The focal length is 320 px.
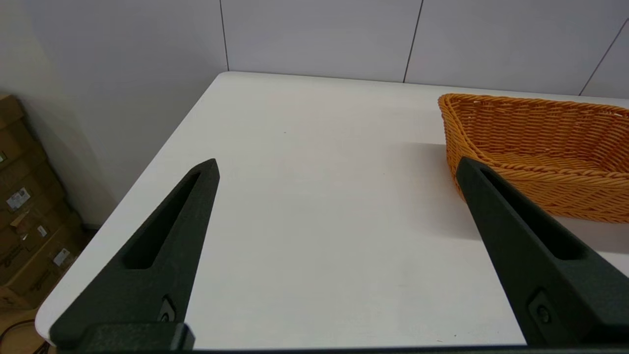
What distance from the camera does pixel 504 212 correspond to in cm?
9.4

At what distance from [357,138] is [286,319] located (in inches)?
12.60

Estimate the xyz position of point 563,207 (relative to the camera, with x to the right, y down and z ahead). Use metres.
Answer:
(0.298, 0.032, 0.382)

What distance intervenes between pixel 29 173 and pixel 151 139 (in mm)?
414

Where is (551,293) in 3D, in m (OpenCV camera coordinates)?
(0.055, 0.027, 0.074)

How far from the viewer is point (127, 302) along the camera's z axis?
66 millimetres

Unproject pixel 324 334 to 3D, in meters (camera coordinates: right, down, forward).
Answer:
(0.004, 0.132, 0.271)

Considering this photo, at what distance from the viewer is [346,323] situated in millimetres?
281

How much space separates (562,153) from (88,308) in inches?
24.23

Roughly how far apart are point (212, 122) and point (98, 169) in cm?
69.8

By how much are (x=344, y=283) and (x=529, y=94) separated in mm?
677

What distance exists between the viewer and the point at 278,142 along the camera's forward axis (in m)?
0.49

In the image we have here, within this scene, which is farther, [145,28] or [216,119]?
[145,28]

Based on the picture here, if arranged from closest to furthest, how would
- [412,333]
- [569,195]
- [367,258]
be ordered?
1. [412,333]
2. [367,258]
3. [569,195]

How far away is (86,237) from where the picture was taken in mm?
1189

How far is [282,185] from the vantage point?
41.9cm

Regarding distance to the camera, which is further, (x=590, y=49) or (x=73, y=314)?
(x=590, y=49)

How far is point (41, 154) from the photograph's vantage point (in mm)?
951

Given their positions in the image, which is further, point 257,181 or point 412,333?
point 257,181

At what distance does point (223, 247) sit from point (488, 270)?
28.3cm

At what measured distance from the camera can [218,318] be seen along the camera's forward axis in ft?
0.91

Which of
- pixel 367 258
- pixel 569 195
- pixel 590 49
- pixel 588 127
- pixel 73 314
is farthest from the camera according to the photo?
pixel 590 49

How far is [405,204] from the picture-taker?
40.8cm
